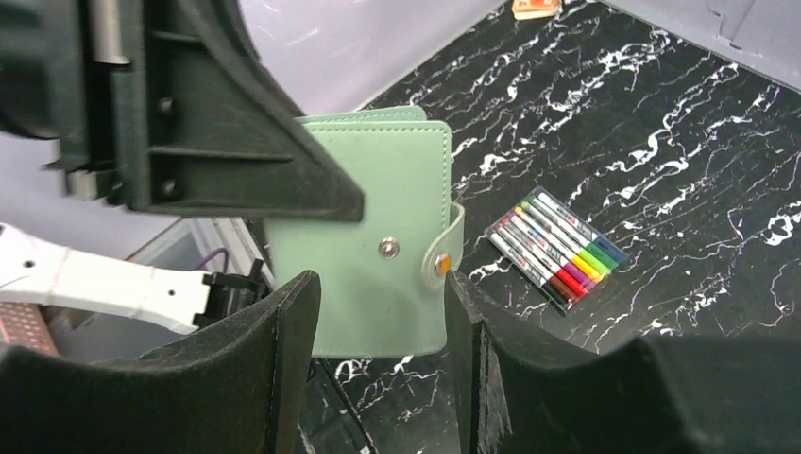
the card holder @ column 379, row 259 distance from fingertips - 3 centimeters
